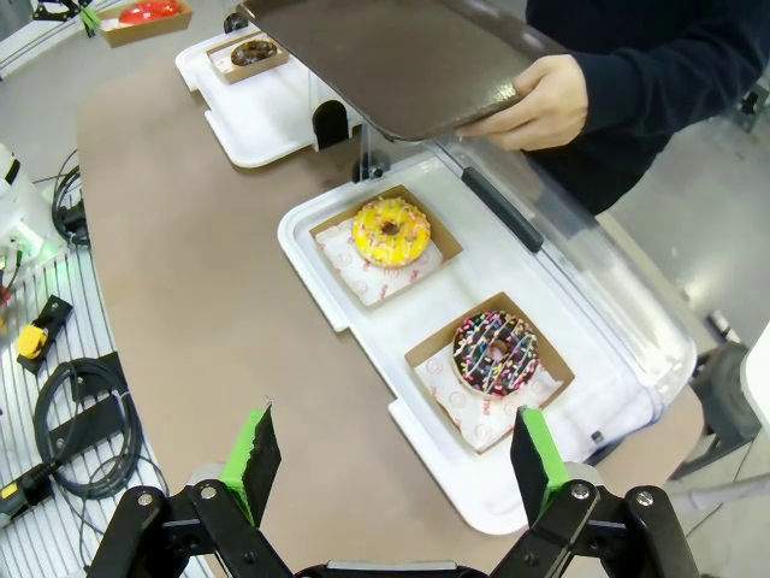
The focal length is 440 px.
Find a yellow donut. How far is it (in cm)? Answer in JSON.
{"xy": [391, 231], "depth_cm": 52.5}
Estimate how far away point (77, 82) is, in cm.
198.7
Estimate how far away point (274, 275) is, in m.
0.530
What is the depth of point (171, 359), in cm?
47.4
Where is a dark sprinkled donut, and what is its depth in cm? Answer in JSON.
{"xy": [253, 51], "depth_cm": 73.1}
